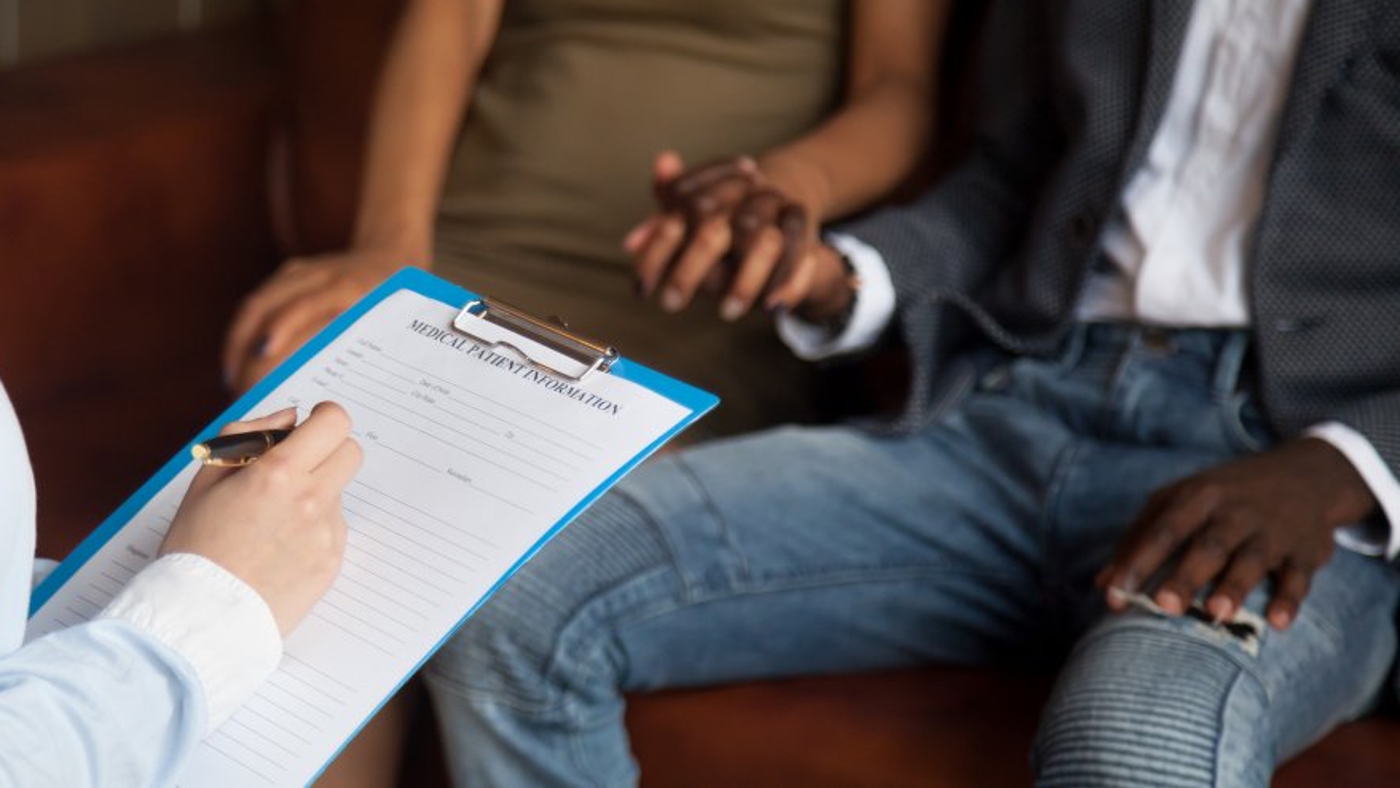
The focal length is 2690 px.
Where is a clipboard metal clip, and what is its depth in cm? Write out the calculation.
Pixel: (534, 340)
Endpoints: (460, 311), (611, 367)
Apparent size = sqrt((611 - 460)^2 + (367 - 311)^2) = 161 px
Actual size ≈ 9.3 cm
Distance = focal length * actual size / apparent size = 2690 * 9.3 / 161 = 155.4 cm
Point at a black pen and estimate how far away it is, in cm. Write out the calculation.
Pixel: (238, 447)
Endpoints: (193, 458), (292, 433)
Apparent size = sqrt((292 - 193)^2 + (458 - 433)^2) = 102 px
Actual size ≈ 5.6 cm
Distance = focal length * actual size / apparent size = 2690 * 5.6 / 102 = 147.7 cm
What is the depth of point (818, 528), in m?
1.913
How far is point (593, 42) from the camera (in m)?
2.237
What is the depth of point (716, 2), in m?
2.179
